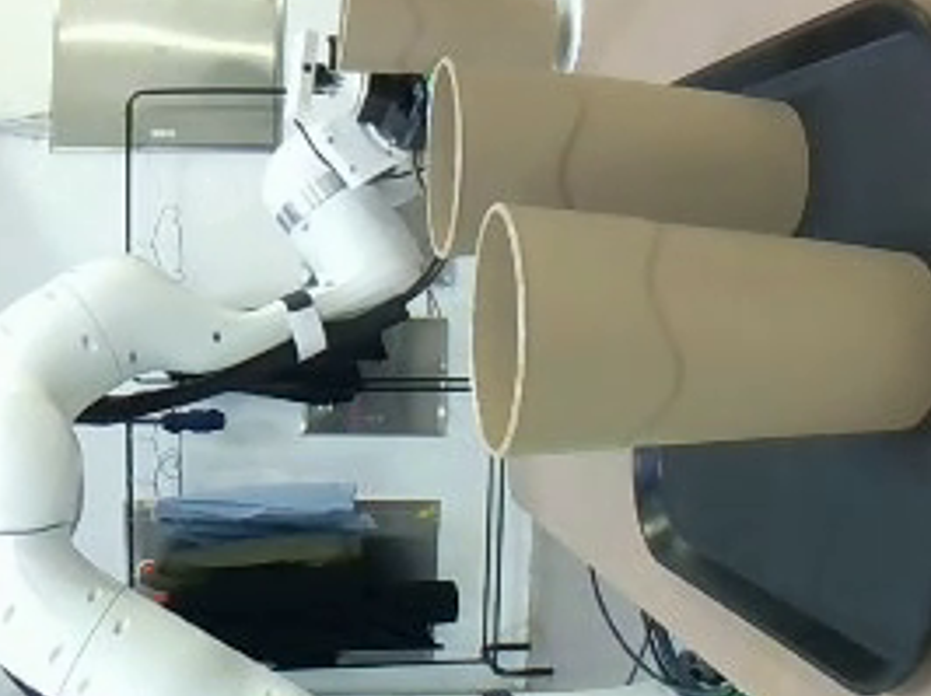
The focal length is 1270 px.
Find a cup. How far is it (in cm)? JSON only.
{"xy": [621, 330], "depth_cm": 38.9}
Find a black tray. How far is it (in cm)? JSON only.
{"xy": [824, 540], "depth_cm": 50.8}
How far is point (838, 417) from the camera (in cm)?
42.1
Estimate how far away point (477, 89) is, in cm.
48.9
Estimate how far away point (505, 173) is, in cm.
49.2
